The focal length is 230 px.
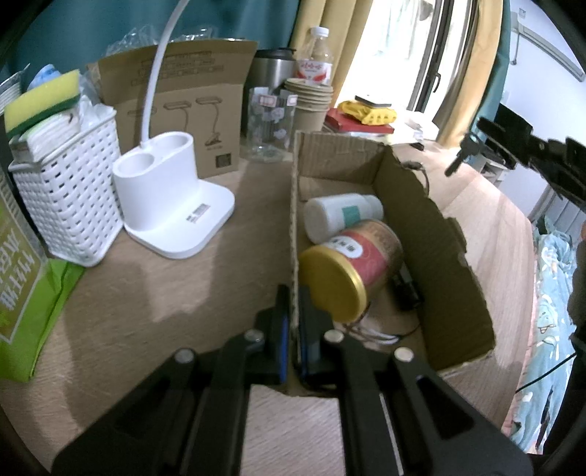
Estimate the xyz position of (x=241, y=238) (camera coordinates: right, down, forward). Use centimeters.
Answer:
(-4.6, 0.3, 20.2)

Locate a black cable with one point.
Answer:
[405, 293]

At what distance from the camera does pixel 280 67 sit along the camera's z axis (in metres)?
0.273

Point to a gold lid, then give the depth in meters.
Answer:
(349,269), 0.123 meters

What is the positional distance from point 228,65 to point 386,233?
21.7cm

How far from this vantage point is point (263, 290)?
0.170 metres

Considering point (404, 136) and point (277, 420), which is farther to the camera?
point (404, 136)

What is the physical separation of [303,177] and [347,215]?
12.2 cm

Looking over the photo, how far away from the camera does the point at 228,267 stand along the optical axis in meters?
0.179

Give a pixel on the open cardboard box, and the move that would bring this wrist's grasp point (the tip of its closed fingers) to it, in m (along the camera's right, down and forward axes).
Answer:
[432, 227], offset (0.123, -0.042, 0.036)

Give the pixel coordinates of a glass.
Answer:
(269, 125)

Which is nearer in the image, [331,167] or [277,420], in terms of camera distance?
[277,420]

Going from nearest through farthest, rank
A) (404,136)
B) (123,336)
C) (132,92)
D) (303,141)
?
(123,336) → (132,92) → (303,141) → (404,136)

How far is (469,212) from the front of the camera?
1.038 feet

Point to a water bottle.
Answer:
(315, 62)

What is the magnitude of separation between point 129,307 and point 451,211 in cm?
44.1

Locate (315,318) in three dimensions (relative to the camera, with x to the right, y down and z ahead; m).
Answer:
(0.010, 0.035, 0.090)

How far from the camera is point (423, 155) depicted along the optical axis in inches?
18.22

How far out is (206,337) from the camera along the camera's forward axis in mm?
137

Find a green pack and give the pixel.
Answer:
[22, 286]

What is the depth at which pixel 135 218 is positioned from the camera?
164 millimetres

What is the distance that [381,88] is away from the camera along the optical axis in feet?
4.840

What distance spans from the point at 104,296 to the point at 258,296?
0.136 meters
